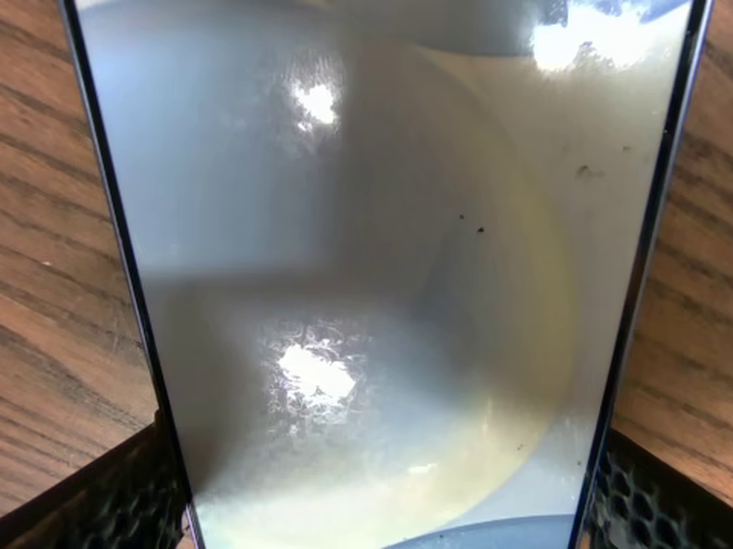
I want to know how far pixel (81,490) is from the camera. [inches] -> Depth: 2.7 in.
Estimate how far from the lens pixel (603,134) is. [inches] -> Pixel (603,134) sits about 2.6 in away.
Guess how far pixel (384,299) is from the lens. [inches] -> Roughly 2.9 in.
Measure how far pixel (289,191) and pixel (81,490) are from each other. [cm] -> 4.9 cm or so.
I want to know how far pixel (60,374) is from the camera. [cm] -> Roughly 9.4 cm from the viewpoint.
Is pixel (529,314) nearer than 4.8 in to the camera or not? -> yes
